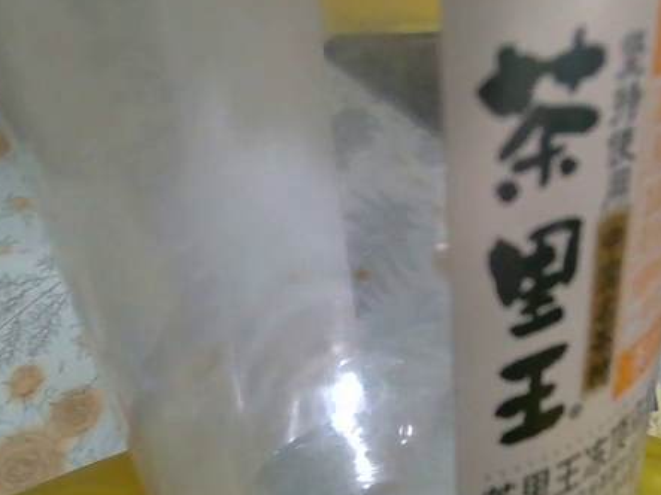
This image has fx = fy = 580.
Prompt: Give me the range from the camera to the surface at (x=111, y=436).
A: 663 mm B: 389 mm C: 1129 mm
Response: B

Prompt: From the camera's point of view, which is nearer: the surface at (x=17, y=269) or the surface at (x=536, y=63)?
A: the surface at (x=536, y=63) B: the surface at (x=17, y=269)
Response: A

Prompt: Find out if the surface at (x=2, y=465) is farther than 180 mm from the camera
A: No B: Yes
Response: B

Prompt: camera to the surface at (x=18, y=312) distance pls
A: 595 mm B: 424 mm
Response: B

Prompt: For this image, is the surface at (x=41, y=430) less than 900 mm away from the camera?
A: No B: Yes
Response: B

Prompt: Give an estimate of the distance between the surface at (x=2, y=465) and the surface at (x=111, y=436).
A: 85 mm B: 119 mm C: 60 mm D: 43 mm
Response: C

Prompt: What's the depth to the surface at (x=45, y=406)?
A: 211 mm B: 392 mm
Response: B

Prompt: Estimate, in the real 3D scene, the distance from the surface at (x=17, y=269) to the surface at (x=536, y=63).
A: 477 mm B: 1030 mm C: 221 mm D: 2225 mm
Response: A

